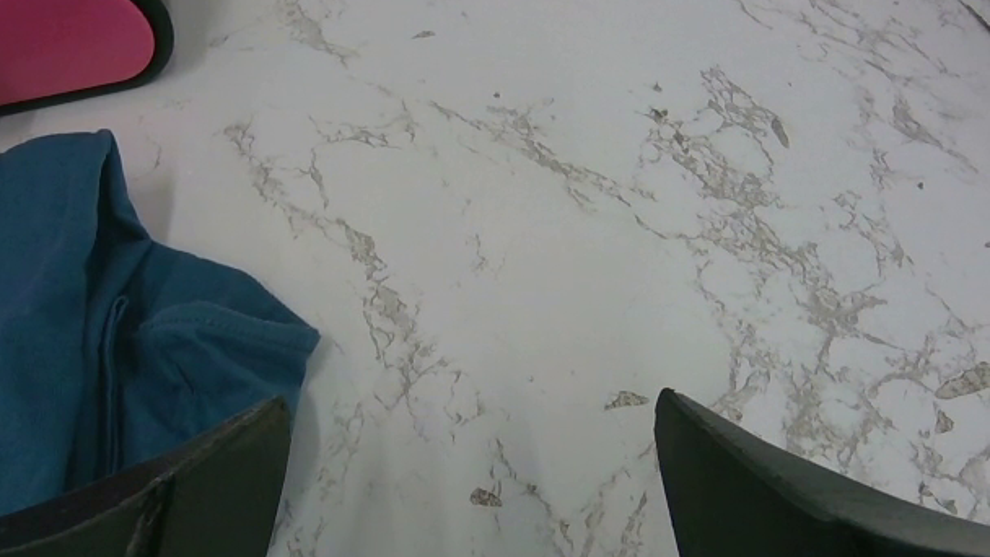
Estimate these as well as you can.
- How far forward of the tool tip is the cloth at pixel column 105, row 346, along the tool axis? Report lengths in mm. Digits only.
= 55
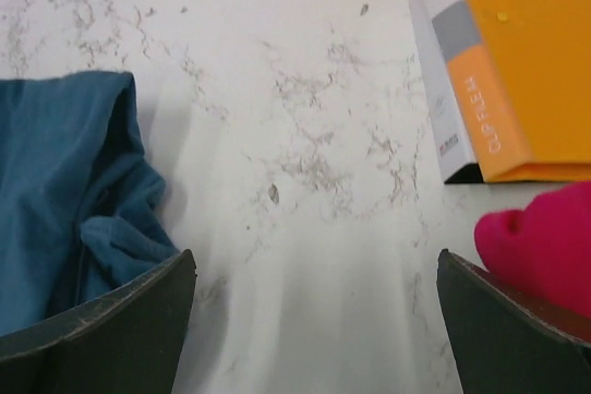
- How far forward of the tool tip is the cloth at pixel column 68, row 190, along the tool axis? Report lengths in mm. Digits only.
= 48
